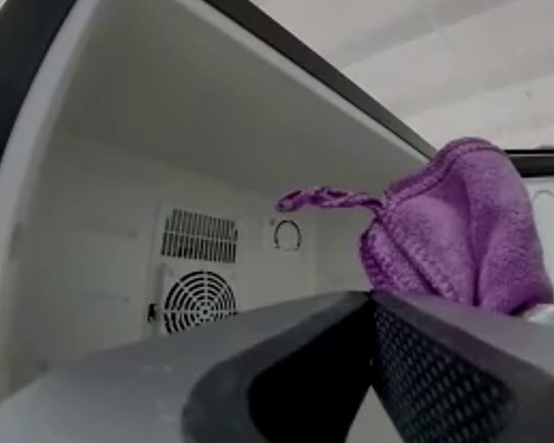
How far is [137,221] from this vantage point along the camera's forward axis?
0.33m

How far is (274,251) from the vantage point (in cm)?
44.2

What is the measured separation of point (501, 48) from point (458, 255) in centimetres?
344.2

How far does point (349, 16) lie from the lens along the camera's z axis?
8.278 feet

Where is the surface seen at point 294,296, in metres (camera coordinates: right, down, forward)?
(0.021, 0.102, 0.455)

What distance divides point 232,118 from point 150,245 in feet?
0.55

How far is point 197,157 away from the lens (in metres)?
0.32

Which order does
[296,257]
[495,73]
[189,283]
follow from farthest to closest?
[495,73] > [296,257] > [189,283]

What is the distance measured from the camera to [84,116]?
0.821 feet

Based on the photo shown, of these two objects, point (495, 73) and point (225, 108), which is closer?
point (225, 108)

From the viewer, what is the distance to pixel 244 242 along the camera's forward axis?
1.354ft

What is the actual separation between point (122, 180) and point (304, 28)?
3061mm

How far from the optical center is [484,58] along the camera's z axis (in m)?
2.50

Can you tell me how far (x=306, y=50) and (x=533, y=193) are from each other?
1.034ft

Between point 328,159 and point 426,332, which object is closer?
point 426,332

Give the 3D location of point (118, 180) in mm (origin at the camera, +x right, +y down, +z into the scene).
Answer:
(-154, -33, 315)

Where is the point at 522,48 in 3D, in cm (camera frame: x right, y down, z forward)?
(237.6, -160.9, 222.8)

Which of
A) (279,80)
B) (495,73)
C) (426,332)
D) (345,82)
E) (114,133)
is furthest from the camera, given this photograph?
(495,73)

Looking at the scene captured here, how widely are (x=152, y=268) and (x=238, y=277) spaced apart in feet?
0.34

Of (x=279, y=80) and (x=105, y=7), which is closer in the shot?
(x=105, y=7)

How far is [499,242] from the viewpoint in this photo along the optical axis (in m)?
0.10

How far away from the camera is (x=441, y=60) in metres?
2.67

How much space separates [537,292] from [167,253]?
32.4 centimetres
